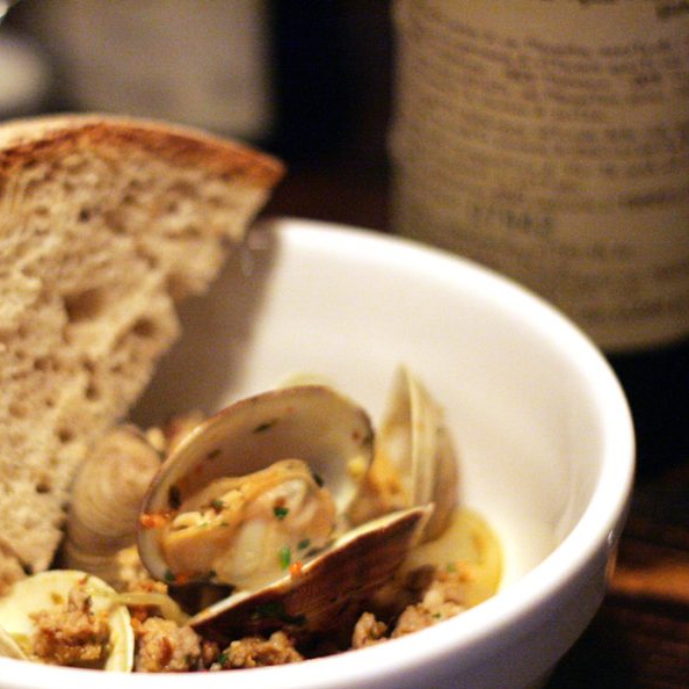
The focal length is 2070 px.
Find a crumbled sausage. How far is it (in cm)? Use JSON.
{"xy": [258, 652], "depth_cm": 35.6}
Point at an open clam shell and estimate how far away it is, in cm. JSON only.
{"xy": [320, 584], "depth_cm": 35.8}
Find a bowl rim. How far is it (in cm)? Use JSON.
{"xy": [229, 688], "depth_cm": 31.4}
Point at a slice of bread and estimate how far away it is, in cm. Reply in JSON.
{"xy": [2, 330], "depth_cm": 40.2}
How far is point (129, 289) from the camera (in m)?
0.432
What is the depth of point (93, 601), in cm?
36.3
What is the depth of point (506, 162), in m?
0.452
